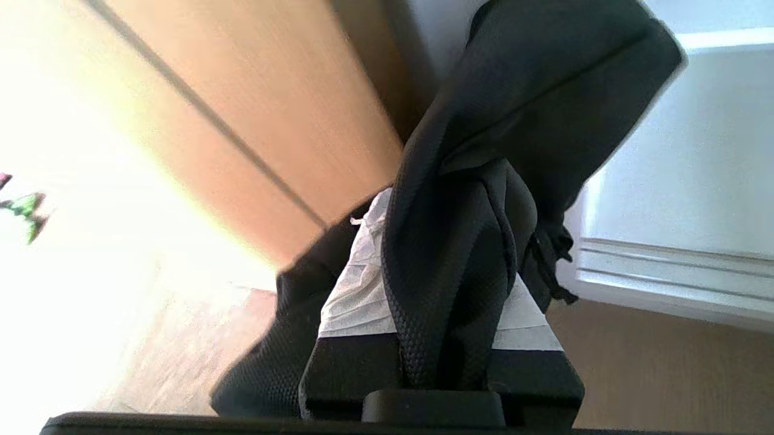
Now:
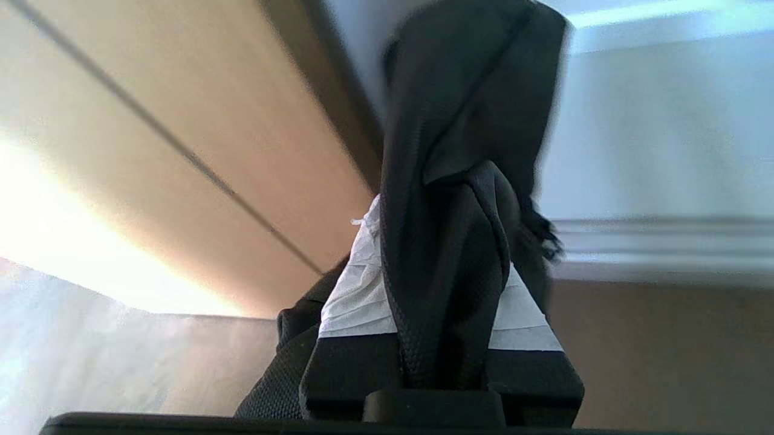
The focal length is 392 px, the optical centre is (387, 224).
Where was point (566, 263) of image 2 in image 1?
[640, 292]
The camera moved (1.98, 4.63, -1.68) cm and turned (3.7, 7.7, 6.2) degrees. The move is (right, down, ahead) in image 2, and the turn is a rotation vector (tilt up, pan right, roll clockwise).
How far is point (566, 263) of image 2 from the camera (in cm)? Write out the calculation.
Same point in image 1: (640, 292)
Lens distortion: small
Corrected for the turn = (640, 292) rotated by (-3.7, -7.7, -6.2) degrees = (580, 289)
Parallax in y = 289 − 263 = 26 px
Pixels from centre = 289 − 224 = 65 px
Depth = (focal length × move down − pixels from centre × move ahead) / parallax = (392 × 4.63 − 65 × (-1.68)) / 26 = (1814.96 − (-109.2)) / 26 = 1924.16 / 26 = 74.0 cm
